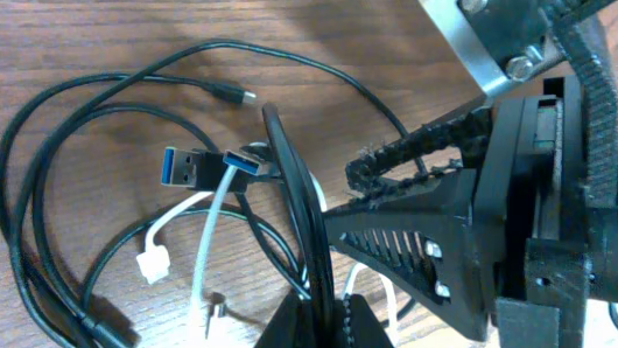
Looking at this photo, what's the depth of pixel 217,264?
Roughly 0.219 metres
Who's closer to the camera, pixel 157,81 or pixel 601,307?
Pixel 157,81
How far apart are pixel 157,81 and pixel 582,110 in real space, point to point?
Roughly 0.211 metres
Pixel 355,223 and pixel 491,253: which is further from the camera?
Pixel 355,223
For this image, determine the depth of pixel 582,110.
Roughly 0.125 metres
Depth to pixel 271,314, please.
Roughly 0.224 metres
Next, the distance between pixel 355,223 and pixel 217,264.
Roughly 0.106 metres
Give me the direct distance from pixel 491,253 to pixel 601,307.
Roughly 0.313 metres
